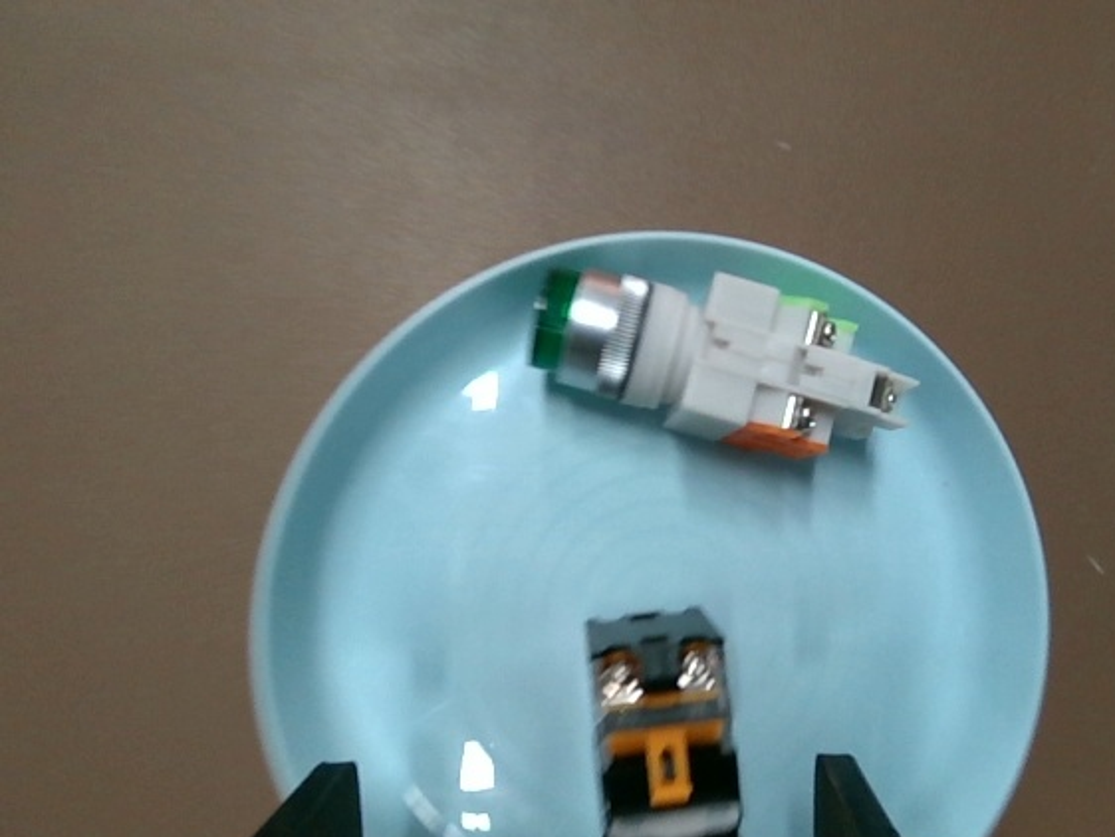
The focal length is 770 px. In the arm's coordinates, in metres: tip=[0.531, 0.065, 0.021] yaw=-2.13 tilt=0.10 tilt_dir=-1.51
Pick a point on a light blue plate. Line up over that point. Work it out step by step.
Light blue plate: at (469, 506)
Spot straight below the gripper: (593, 774)
Offset right in the image ≈ -0.028 m
Offset up in the image ≈ 0.057 m
Image right, in the arm's axes = (cos(yaw), sin(yaw)) = (cos(-2.13), sin(-2.13)) = (-0.531, -0.848)
Image up, in the arm's axes = (-sin(yaw), cos(yaw)) = (0.848, -0.531)
Move = offset right × image right + offset up × image up = -0.028 × (-0.531, -0.848) + 0.057 × (0.848, -0.531) = (0.063, -0.007) m
New position = tip + move = (0.531, 0.065) + (0.063, -0.007) = (0.594, 0.058) m
Length of the move = √(0.063² + (-0.007)²) = 0.063 m
Lined up before moving (within 0.02 m)? 0.063 ≥ 0.02, so no
